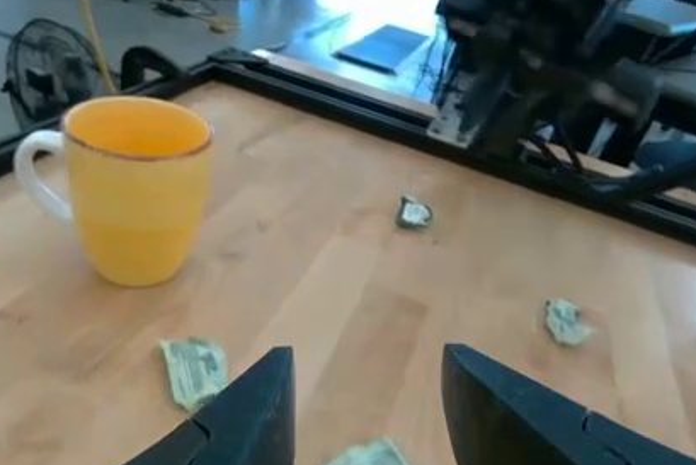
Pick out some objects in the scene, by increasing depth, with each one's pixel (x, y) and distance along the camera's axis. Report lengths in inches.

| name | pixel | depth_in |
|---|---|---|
| yellow mug | [140, 167] | 11.8 |
| crumpled paper piece | [562, 319] | 16.9 |
| black fan | [51, 68] | 64.4 |

